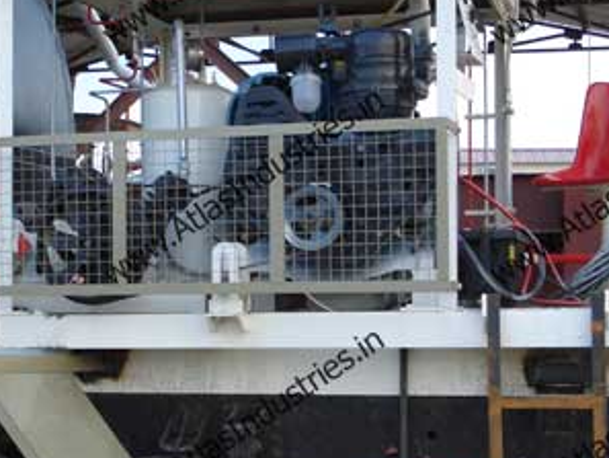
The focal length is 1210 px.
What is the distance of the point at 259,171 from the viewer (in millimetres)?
3776

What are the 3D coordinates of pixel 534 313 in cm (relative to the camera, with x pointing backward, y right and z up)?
(-364, 69, -25)

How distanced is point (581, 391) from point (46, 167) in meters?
1.85

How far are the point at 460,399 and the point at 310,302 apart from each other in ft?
2.00

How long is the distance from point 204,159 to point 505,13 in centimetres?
135

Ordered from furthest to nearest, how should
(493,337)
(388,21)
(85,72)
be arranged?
(85,72)
(388,21)
(493,337)

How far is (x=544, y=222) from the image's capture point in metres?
11.3

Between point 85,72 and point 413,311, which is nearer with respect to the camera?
point 413,311

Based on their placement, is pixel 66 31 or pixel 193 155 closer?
pixel 193 155

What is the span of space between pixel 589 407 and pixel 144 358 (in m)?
1.45

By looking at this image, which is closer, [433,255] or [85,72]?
[433,255]

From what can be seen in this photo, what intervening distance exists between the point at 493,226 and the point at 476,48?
25.3 inches

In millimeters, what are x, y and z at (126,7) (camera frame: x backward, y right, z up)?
(-4650, -681, 843)

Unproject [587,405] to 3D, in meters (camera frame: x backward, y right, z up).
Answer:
(-3.56, 0.83, -0.52)

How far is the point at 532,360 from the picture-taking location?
372 centimetres

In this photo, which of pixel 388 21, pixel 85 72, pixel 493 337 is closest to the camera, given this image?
pixel 493 337

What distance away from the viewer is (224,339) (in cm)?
379

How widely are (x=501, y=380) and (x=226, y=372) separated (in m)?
0.89

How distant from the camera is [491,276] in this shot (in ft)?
13.1

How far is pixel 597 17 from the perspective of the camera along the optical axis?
19.1 metres

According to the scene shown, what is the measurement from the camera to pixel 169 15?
15.6 ft

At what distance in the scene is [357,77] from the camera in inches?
157

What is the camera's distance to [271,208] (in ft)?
11.9
